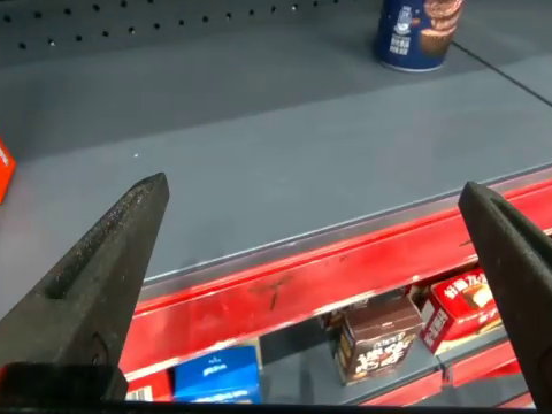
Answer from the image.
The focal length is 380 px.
From the camera's viewpoint, the closer of the shelf @ (261, 127) and the point at (491, 245) is the point at (491, 245).
